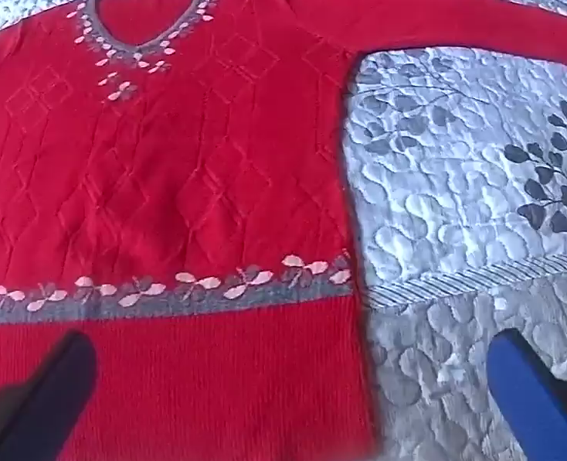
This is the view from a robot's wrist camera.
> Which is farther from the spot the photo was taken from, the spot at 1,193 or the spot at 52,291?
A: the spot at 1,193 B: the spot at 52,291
A
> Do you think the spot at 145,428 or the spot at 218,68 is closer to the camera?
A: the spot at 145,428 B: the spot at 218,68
A
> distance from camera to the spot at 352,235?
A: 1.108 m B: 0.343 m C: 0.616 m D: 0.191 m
B
